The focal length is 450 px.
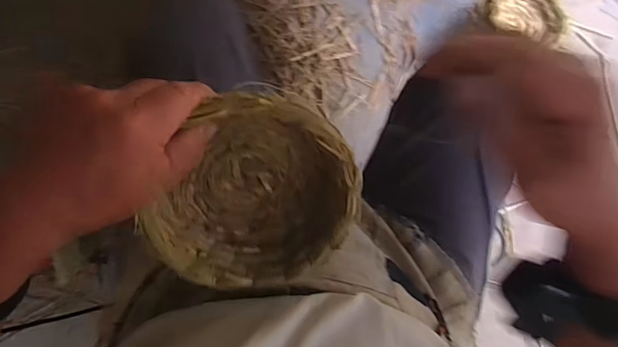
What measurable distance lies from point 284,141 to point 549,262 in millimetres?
216

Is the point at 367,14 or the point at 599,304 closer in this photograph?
the point at 599,304

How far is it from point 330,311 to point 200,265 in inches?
4.42

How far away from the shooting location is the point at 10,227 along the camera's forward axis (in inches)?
10.83

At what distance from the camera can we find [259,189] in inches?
15.44

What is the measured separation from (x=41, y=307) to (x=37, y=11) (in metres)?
0.69

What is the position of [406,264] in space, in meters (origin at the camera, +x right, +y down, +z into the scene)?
(0.108, 0.100, 0.495)

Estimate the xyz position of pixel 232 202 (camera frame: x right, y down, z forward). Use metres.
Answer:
(-0.067, 0.025, 0.393)

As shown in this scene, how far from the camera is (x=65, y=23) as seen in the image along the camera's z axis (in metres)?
1.12

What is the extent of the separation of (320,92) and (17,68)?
0.72m

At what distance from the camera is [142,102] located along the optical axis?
27.4 centimetres

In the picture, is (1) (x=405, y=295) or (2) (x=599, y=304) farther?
(1) (x=405, y=295)

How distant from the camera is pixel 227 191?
389 millimetres

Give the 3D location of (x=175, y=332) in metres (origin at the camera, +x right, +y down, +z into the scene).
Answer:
(-0.110, 0.131, 0.368)

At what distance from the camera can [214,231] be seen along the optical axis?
0.39 metres

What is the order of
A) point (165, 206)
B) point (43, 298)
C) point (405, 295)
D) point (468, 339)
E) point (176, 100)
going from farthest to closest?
point (43, 298), point (468, 339), point (405, 295), point (165, 206), point (176, 100)

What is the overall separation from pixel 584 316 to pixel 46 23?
1.23m

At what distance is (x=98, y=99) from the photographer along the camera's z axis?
0.878ft

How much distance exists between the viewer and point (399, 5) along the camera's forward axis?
1001 mm

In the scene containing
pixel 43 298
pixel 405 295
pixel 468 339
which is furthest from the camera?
pixel 43 298

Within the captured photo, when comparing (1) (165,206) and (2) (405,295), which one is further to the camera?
(2) (405,295)

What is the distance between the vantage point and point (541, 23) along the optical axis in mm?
918

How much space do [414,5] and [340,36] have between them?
17.8 centimetres
